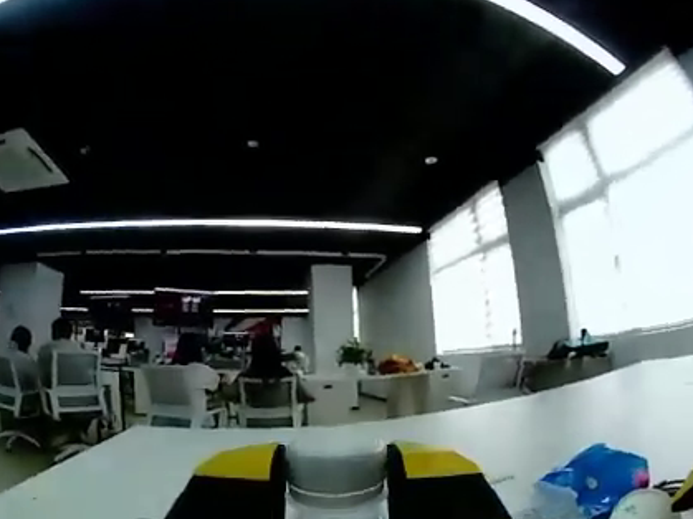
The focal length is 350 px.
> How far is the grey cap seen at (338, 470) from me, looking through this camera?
About 89 mm
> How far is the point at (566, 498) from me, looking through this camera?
About 232 mm
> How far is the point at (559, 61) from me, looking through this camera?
About 2199 mm
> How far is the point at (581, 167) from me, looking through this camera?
About 2464 mm
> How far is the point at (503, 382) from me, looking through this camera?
About 2388 mm
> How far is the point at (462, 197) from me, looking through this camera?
About 4279 mm
